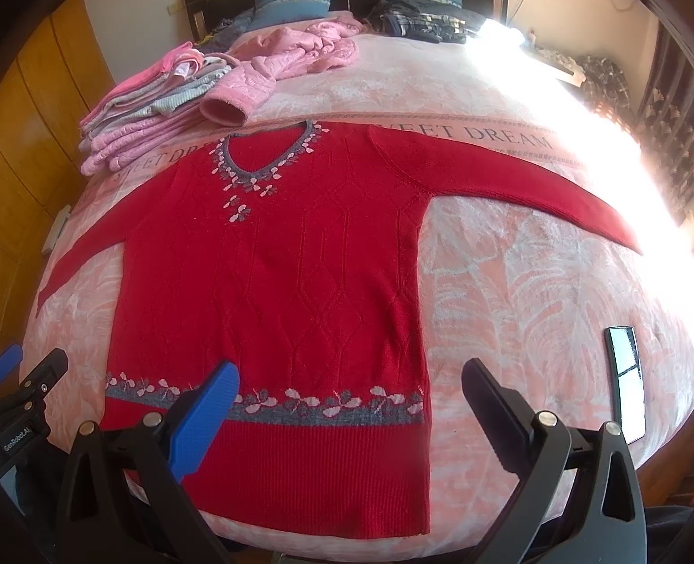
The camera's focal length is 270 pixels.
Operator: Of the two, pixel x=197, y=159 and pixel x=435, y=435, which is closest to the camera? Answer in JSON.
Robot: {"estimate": "pixel x=435, y=435"}
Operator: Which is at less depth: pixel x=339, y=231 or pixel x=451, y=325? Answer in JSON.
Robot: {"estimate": "pixel x=451, y=325"}
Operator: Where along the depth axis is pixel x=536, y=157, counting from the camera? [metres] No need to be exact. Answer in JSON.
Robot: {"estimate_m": 0.37}
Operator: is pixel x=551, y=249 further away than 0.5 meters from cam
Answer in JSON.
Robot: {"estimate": false}
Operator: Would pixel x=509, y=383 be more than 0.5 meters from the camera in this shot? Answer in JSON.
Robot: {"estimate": false}
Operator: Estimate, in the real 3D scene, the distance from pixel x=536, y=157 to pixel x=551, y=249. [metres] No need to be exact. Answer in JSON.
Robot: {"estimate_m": 0.22}
